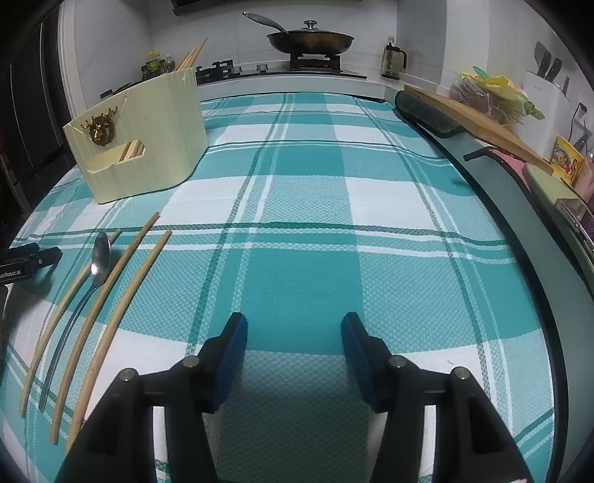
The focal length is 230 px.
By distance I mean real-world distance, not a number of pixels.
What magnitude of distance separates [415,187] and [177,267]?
0.233 m

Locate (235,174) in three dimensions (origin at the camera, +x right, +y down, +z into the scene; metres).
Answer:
(-0.062, -0.088, 0.226)

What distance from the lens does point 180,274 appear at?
145 millimetres

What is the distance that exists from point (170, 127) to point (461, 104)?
55.3cm

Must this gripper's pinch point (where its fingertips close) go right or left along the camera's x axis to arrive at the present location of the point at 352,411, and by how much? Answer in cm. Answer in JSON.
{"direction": "right", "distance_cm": 2.8}

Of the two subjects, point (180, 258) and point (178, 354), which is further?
point (180, 258)

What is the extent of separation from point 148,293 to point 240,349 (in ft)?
0.275

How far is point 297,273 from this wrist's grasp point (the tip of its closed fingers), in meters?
0.030

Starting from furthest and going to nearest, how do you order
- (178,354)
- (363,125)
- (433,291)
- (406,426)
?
(363,125) > (433,291) > (178,354) > (406,426)

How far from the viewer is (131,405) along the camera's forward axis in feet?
0.152

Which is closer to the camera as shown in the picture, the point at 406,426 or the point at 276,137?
the point at 406,426

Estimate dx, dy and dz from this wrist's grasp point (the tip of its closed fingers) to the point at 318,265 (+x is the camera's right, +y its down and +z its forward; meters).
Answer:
(0.015, -0.031, 0.018)

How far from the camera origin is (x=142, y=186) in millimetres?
208

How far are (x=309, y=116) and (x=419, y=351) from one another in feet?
1.307

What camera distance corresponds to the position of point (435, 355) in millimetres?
103

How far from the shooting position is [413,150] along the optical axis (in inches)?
10.76

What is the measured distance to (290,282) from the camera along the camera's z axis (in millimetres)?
140

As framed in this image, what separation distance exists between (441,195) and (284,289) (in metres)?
0.196

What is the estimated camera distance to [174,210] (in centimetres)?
19.2

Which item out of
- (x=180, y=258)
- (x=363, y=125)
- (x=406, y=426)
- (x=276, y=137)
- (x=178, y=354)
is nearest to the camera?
(x=406, y=426)

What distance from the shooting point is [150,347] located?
111 millimetres

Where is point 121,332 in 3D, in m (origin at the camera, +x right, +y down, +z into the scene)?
(-0.115, 0.050, 0.114)

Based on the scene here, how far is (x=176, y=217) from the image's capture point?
184 mm

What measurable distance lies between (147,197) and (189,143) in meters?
0.077

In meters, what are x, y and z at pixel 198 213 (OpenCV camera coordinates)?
(-0.084, -0.038, 0.186)

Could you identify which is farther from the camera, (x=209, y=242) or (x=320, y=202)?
(x=320, y=202)

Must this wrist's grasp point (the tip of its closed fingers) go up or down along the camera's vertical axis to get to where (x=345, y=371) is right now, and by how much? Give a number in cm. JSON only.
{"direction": "down", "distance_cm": 2.2}
